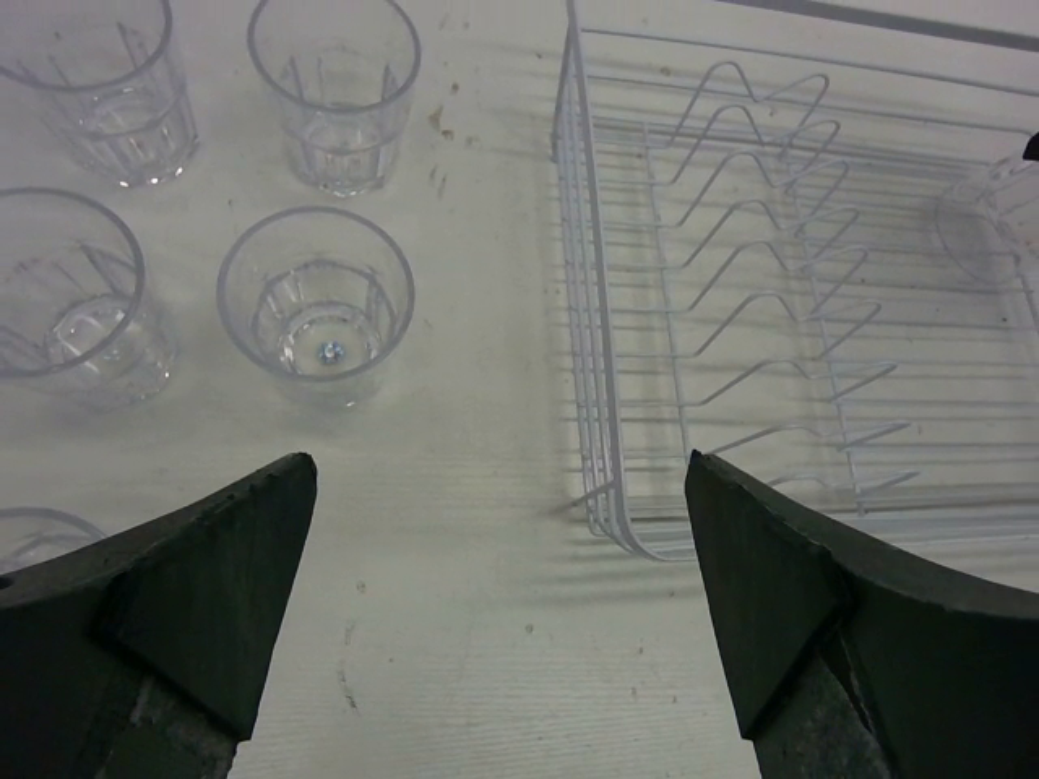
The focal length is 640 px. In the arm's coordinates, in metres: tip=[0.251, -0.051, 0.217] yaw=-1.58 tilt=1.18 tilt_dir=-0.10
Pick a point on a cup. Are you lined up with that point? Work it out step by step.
Cup: pixel (336, 64)
Going straight down, the gripper lands at: (428, 561)
Offset right in the image ≈ -0.072 m
Offset up in the image ≈ 0.281 m
Image right, in the arm's axes = (cos(yaw), sin(yaw)) = (cos(-1.58), sin(-1.58)) = (-0.009, -1.000)
Image up, in the arm's axes = (-sin(yaw), cos(yaw)) = (1.000, -0.009)
Move = offset right · image right + offset up · image up = -0.072 · (-0.009, -1.000) + 0.281 · (1.000, -0.009) = (0.282, 0.069) m
Goal = tip + move = (0.251, -0.051) + (0.282, 0.069) = (0.533, 0.018) m
Distance to move = √(0.282² + 0.069²) = 0.290 m
Lined up (within 0.02 m)? 0.290 ≥ 0.02, so no
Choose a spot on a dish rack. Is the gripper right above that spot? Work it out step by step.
Dish rack: pixel (799, 242)
Going straight down, the gripper lands at: (428, 561)
Offset right in the image ≈ 0.252 m
Offset up in the image ≈ 0.224 m
Image right, in the arm's axes = (cos(yaw), sin(yaw)) = (cos(-1.58), sin(-1.58)) = (-0.009, -1.000)
Image up, in the arm's axes = (-sin(yaw), cos(yaw)) = (1.000, -0.009)
Move = offset right · image right + offset up · image up = 0.252 · (-0.009, -1.000) + 0.224 · (1.000, -0.009) = (0.222, -0.254) m
Goal = tip + move = (0.251, -0.051) + (0.222, -0.254) = (0.473, -0.305) m
Distance to move = √(0.222² + (-0.254)²) = 0.337 m
Lined up (within 0.02 m)? 0.337 ≥ 0.02, so no
